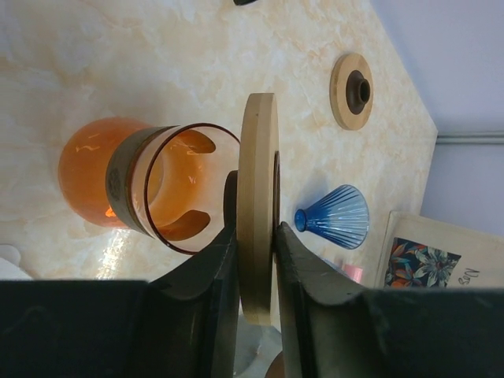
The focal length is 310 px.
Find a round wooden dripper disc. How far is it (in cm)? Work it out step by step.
Location: (350, 90)
Edge pixels: (351, 53), (351, 129)
Size in pixels = 129 − 53 = 76 px
True size ≈ 11.5 cm
Distance from the camera = focal length × true size ÷ size in pixels = 310 × 11.5 ÷ 76 = 46.9 cm
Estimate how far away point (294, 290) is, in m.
0.07
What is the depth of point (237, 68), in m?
0.34
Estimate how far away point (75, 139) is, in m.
0.23
